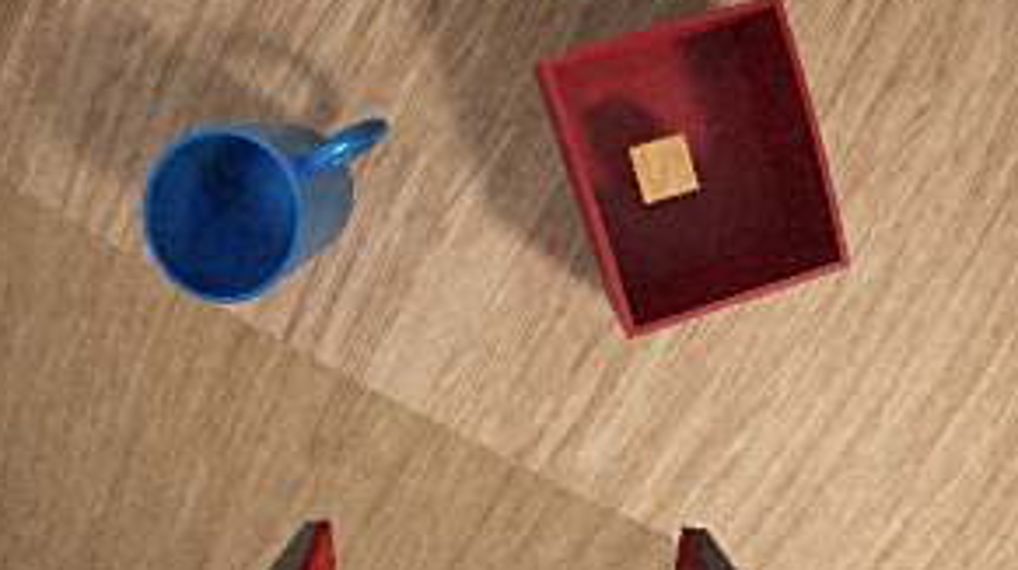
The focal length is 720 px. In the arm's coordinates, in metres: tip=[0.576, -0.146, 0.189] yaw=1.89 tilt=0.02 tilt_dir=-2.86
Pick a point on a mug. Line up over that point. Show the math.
Mug: pixel (250, 204)
Spot straight below the gripper: (509, 294)
Offset right in the picture ≈ -0.140 m
Offset up in the picture ≈ 0.048 m
Picture right, in the arm's axes = (cos(yaw), sin(yaw)) = (cos(1.89), sin(1.89)) = (-0.314, 0.949)
Picture up, in the arm's axes = (-sin(yaw), cos(yaw)) = (-0.949, -0.314)
Move = offset right × picture right + offset up × picture up = -0.140 × (-0.314, 0.949) + 0.048 × (-0.949, -0.314) = (-0.002, -0.148) m
Target = tip + move = (0.576, -0.146) + (-0.002, -0.148) = (0.574, -0.294) m
Length of the move = √((-0.002)² + (-0.148)²) = 0.148 m
Lined up already (within 0.02 m)? 0.148 ≥ 0.02, so no
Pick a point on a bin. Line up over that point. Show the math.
Bin: pixel (736, 152)
Spot straight below the gripper: (509, 294)
Offset right in the picture ≈ 0.118 m
Offset up in the picture ≈ 0.081 m
Picture right, in the arm's axes = (cos(yaw), sin(yaw)) = (cos(1.89), sin(1.89)) = (-0.314, 0.949)
Picture up, in the arm's axes = (-sin(yaw), cos(yaw)) = (-0.949, -0.314)
Move = offset right × picture right + offset up × picture up = 0.118 × (-0.314, 0.949) + 0.081 × (-0.949, -0.314) = (-0.114, 0.087) m
Target = tip + move = (0.576, -0.146) + (-0.114, 0.087) = (0.462, -0.059) m
Length of the move = √((-0.114)² + 0.087²) = 0.143 m
Lined up already (within 0.02 m)? 0.143 ≥ 0.02, so no
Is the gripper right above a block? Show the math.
Block: pixel (659, 166)
Spot straight below the gripper: (509, 294)
Offset right in the picture ≈ 0.070 m
Offset up in the picture ≈ 0.073 m
Picture right, in the arm's axes = (cos(yaw), sin(yaw)) = (cos(1.89), sin(1.89)) = (-0.314, 0.949)
Picture up, in the arm's axes = (-sin(yaw), cos(yaw)) = (-0.949, -0.314)
Move = offset right × picture right + offset up × picture up = 0.070 × (-0.314, 0.949) + 0.073 × (-0.949, -0.314) = (-0.091, 0.044) m
Target = tip + move = (0.576, -0.146) + (-0.091, 0.044) = (0.485, -0.102) m
Length of the move = √((-0.091)² + 0.044²) = 0.101 m
Lined up (within 0.02 m)? 0.101 ≥ 0.02, so no
